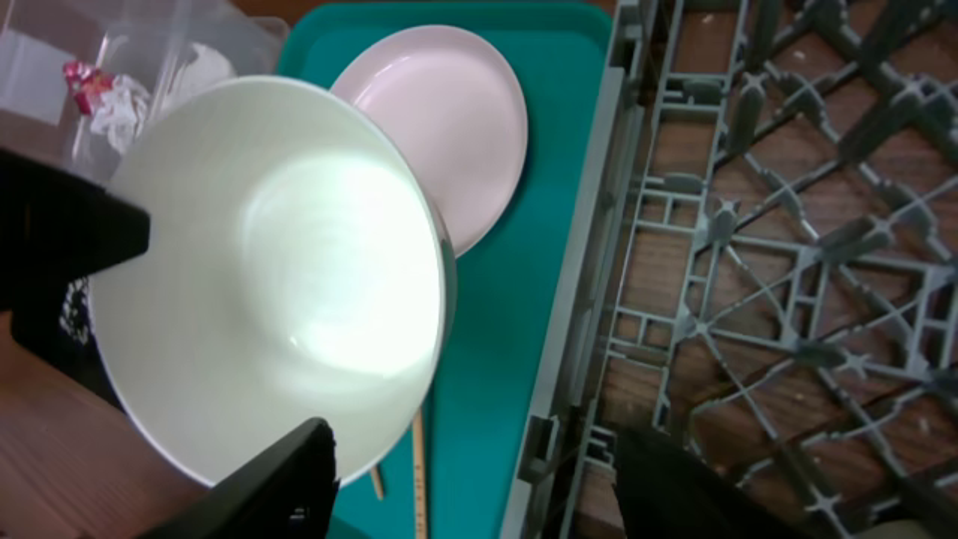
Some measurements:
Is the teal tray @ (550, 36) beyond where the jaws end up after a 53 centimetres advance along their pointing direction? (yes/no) no
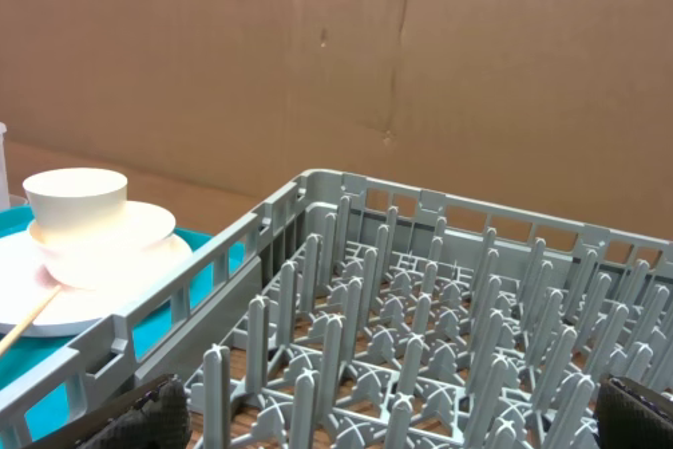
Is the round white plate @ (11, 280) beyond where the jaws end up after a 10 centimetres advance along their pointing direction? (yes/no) yes
